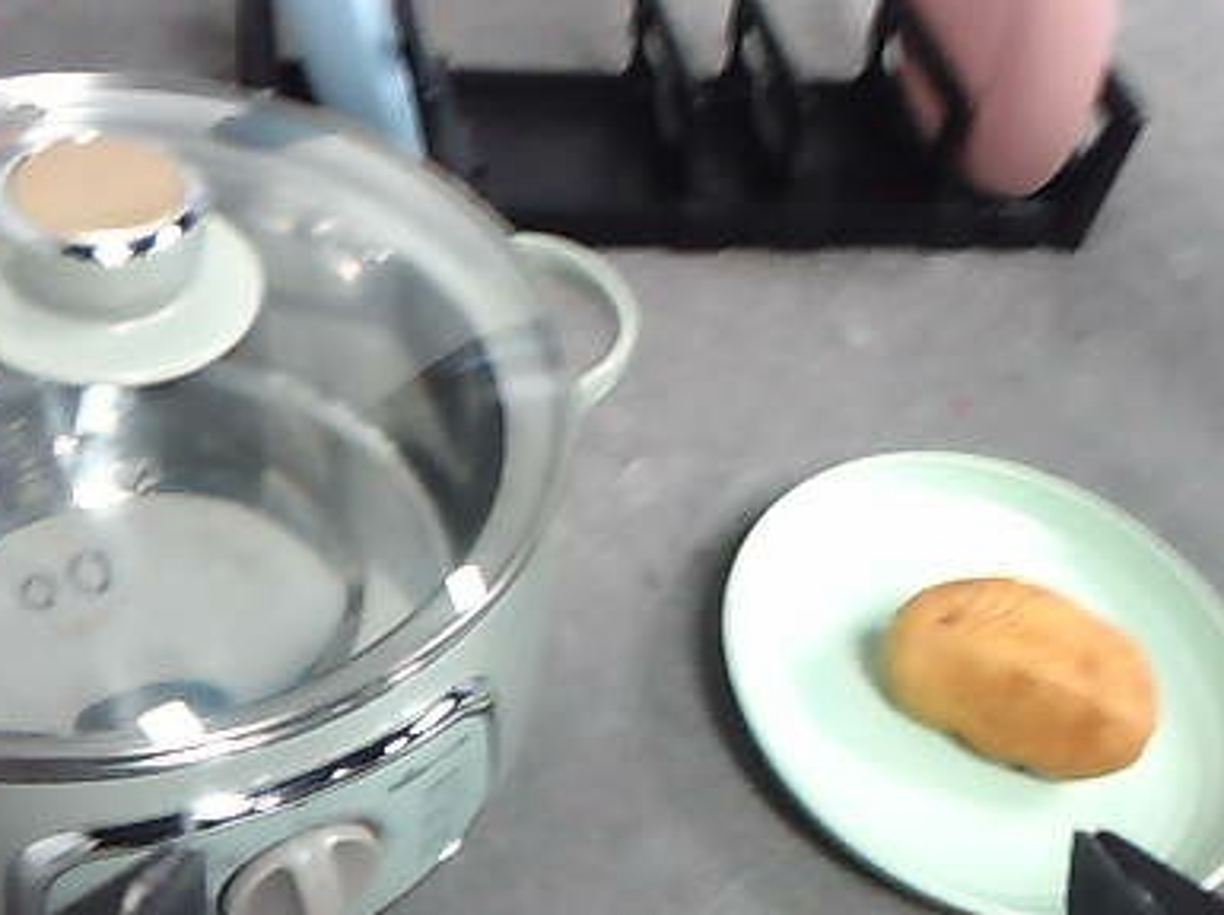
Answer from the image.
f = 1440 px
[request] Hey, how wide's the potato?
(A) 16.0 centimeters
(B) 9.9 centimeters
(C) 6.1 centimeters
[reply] (C)
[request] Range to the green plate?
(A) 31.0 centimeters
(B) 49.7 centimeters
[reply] (B)
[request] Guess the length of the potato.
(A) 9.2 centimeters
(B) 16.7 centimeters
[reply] (A)
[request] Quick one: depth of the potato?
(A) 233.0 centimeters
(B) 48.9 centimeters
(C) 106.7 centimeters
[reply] (B)
